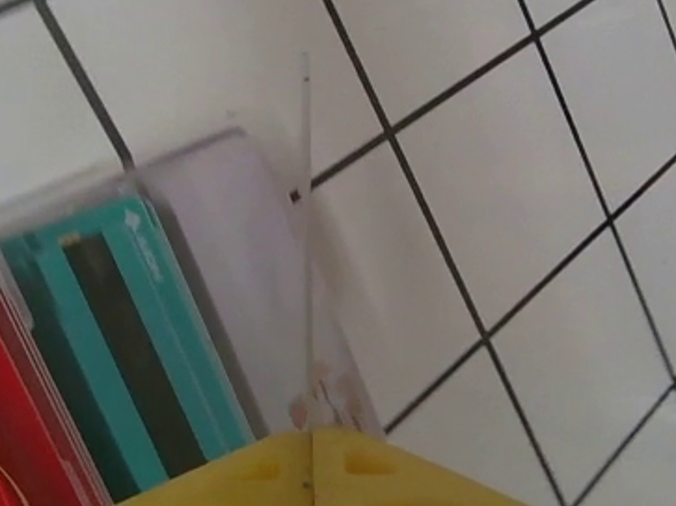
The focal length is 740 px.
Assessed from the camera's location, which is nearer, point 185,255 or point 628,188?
point 185,255

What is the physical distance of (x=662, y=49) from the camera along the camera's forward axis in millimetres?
393

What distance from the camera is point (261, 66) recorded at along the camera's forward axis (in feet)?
0.853

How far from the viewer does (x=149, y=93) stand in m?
0.237

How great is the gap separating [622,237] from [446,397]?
0.135 metres

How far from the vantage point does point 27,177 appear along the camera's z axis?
0.216 meters

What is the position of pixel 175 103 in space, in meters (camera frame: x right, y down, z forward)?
(-0.054, -0.050, 0.242)

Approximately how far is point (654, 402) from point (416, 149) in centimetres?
19.9

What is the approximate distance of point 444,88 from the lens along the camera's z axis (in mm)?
309

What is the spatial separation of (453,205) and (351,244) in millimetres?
55

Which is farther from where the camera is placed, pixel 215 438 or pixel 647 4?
pixel 647 4

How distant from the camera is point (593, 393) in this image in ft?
1.196

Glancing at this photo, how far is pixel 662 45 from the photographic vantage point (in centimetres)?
39.3

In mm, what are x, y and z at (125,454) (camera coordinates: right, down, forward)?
(-55, 52, 192)

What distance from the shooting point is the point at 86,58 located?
225 millimetres

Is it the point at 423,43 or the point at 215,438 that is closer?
the point at 215,438

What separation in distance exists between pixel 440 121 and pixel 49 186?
16.2 cm

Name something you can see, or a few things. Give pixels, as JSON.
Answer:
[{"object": "small clear plastic box", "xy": [243, 214]}]
